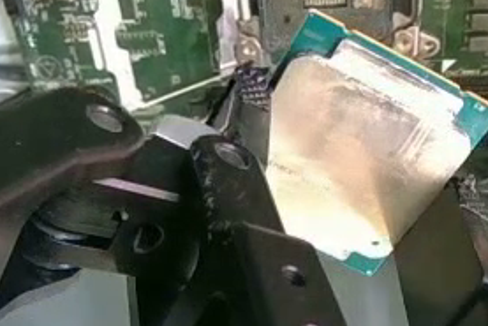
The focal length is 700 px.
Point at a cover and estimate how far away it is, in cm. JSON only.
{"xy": [150, 22], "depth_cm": 31.6}
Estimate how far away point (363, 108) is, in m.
0.14
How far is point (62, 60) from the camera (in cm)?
32.8
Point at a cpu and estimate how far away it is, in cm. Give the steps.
Location: (376, 145)
Edge pixels: (270, 103), (436, 193)
Span in the image = sqrt((436 - 270)**2 + (193 - 103)**2) = 189 px
True span ~ 4.1 cm
Depth = focal length * true span / span in the image = 700 * 4.1 / 189 = 15.2 cm
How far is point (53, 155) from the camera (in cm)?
9.0
